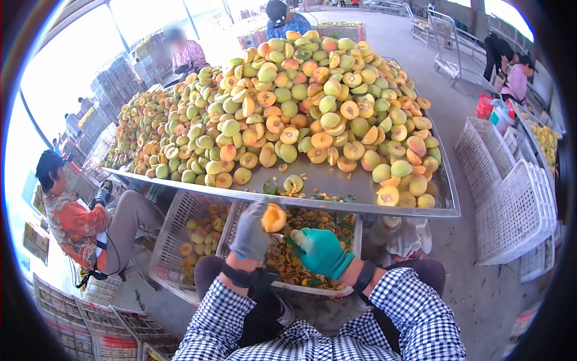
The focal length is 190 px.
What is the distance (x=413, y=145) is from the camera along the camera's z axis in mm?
452

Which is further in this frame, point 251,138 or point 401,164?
point 251,138

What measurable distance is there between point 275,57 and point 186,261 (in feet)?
3.299

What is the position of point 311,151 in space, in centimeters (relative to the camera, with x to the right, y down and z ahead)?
(7.1, -7.9, 56.1)

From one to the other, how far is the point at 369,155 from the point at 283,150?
0.858 feet

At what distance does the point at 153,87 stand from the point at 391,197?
7.978ft

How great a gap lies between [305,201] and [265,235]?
14.6cm

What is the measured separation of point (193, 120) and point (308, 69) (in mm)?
538

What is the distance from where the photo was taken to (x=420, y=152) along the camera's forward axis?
1.473 feet

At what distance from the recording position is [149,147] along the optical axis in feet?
2.584

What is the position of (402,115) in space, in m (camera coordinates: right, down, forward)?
(0.374, -0.203, 0.494)

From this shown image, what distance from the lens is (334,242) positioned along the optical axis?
0.345 m

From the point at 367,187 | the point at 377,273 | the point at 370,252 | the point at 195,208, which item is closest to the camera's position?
the point at 377,273

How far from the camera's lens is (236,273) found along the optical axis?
0.292 metres

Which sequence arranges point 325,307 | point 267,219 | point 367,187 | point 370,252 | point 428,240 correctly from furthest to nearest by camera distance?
point 370,252, point 325,307, point 428,240, point 367,187, point 267,219

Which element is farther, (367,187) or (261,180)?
(261,180)

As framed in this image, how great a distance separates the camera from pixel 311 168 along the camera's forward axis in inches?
23.67

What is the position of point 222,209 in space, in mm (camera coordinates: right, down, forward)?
(-372, 180, 990)

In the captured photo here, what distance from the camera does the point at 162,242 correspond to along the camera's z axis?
26.32 inches

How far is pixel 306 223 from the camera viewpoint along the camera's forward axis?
0.724 metres

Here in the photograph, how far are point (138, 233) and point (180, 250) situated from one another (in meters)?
0.437

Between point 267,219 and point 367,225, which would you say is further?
point 367,225

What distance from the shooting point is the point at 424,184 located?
404 millimetres
